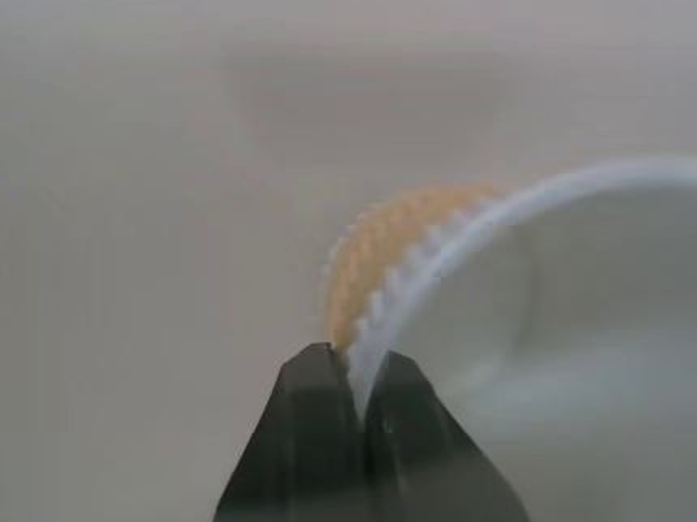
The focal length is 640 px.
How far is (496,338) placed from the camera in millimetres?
151

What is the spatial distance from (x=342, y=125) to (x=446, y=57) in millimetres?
34

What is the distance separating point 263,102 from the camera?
6.69 inches

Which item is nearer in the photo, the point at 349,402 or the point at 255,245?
the point at 349,402

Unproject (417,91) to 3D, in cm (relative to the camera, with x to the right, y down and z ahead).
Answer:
(1.8, -4.6, 18.0)

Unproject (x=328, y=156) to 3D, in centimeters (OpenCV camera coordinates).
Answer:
(-0.6, -2.8, 17.5)

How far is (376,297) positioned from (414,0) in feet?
0.400

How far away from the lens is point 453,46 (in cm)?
18.1

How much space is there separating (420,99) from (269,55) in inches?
1.67

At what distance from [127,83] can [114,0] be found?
2.0 centimetres

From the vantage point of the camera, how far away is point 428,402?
75 mm

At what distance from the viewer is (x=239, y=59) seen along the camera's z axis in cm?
16.8

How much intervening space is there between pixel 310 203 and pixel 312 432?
0.366 feet

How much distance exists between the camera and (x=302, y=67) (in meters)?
0.172

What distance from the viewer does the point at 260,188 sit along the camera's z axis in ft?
0.561

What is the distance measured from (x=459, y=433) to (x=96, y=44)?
0.446ft

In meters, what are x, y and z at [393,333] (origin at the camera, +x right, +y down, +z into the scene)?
(0.005, 0.009, 0.079)

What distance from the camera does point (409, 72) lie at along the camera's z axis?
0.179 metres

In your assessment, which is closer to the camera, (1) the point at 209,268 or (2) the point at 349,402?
(2) the point at 349,402

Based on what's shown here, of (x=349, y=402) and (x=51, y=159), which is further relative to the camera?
(x=51, y=159)

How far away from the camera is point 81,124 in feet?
0.520
